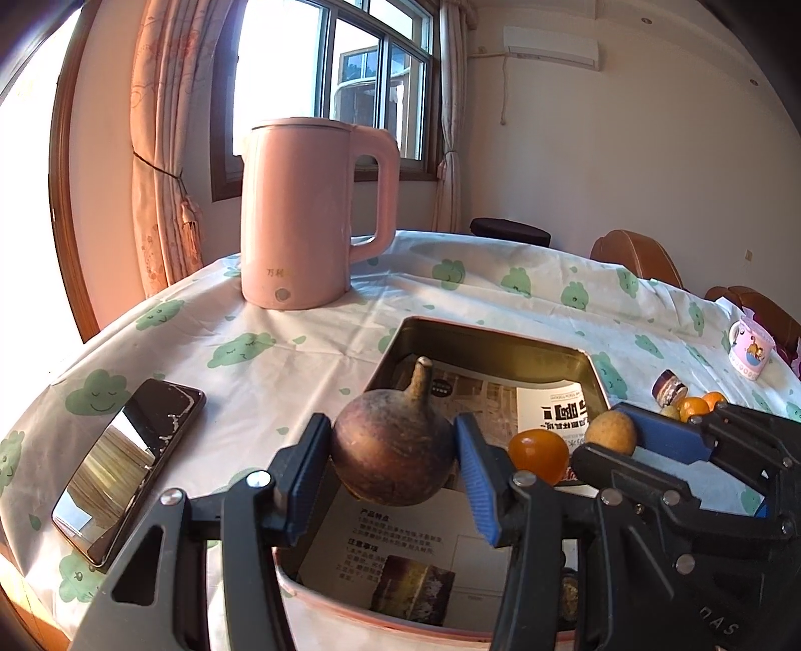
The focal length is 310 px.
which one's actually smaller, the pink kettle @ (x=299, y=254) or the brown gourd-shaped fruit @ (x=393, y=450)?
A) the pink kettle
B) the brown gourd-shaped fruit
B

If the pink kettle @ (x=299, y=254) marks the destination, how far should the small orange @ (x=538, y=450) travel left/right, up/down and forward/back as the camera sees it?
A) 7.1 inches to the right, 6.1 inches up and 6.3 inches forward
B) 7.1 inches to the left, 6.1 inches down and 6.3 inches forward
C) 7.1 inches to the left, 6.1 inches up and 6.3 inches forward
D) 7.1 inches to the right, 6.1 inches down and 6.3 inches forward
C

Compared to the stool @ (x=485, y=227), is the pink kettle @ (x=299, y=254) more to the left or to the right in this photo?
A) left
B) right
A

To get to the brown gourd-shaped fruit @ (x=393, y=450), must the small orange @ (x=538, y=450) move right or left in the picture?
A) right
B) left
B

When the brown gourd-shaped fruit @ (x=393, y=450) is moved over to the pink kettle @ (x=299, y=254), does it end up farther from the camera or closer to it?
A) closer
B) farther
B

